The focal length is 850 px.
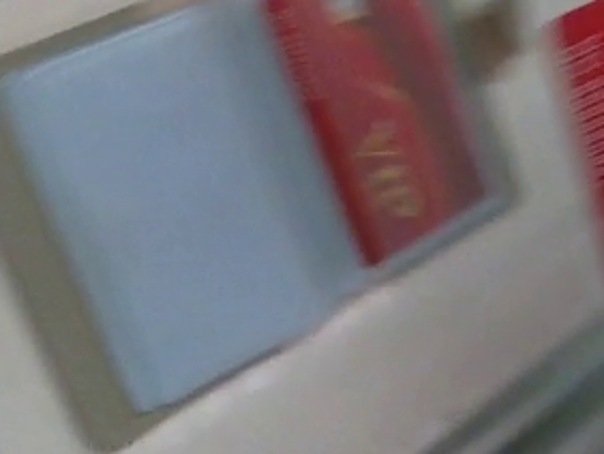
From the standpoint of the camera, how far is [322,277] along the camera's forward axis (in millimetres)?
247

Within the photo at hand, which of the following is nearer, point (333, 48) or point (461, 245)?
point (333, 48)

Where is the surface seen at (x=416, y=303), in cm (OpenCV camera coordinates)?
(3.5, 2.3, 27.0)

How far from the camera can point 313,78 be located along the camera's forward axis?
9.47 inches

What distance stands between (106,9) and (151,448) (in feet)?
0.388

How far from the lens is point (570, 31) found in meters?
0.143

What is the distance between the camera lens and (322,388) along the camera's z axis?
0.255m

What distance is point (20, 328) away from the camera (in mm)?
211

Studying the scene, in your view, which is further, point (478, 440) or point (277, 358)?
point (478, 440)

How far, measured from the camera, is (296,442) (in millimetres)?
252

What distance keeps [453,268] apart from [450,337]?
0.022 meters

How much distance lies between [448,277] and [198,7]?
0.118 meters

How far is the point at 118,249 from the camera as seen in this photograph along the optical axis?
21.7 cm

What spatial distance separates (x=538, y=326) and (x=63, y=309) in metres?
0.162

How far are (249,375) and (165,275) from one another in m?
0.041

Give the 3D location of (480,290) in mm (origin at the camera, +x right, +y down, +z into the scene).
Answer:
(58, 20, 282)

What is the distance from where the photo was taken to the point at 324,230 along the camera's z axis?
0.246m

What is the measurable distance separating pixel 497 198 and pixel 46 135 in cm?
14.7

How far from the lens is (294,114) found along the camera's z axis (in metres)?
0.239

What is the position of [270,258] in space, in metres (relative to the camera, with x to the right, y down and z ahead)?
(-0.009, 0.008, 0.238)

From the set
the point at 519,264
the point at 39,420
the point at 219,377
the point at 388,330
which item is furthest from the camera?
the point at 519,264

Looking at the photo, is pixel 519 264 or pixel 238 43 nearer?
pixel 238 43

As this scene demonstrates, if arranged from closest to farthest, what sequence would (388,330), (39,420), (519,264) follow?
1. (39,420)
2. (388,330)
3. (519,264)
